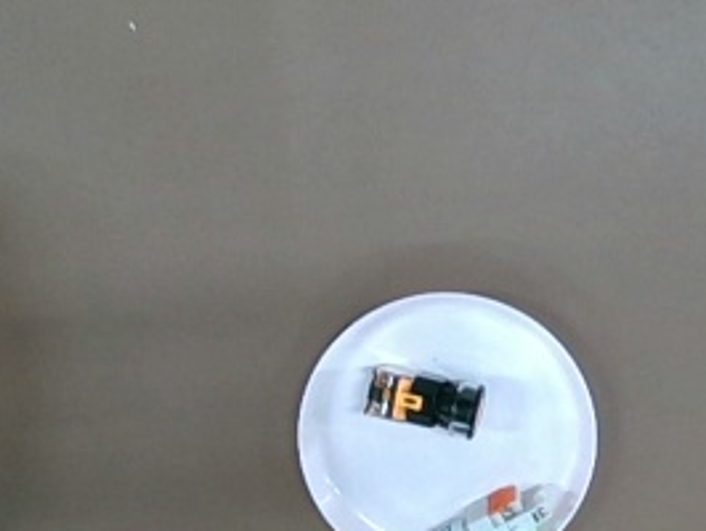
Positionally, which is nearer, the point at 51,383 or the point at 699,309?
the point at 699,309

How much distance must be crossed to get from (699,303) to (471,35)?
21.0 cm

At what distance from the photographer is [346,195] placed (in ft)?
2.08

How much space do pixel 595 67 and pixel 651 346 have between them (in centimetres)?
17.0

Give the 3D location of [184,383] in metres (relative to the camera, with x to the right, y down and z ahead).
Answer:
(-0.103, 0.075, 0.663)

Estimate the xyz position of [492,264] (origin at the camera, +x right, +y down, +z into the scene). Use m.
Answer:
(0.085, -0.001, 0.626)

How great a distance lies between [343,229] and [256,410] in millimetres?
127

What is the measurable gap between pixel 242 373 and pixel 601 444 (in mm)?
229

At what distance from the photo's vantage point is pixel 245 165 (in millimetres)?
642

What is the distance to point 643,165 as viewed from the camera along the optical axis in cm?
60.7

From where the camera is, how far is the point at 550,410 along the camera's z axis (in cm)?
62.2

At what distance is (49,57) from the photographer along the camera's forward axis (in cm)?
65.3

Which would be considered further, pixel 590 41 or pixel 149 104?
pixel 149 104

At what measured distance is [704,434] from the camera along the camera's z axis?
2.023ft

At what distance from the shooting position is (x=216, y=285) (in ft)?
2.14

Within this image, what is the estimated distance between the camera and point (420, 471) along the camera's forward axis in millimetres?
642

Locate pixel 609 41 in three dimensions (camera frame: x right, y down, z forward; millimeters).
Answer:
(150, -131, 603)

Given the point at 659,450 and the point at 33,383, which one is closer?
the point at 659,450

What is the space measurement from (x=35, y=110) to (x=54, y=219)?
0.06 metres

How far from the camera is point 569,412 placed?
0.62m

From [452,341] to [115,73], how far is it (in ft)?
0.83
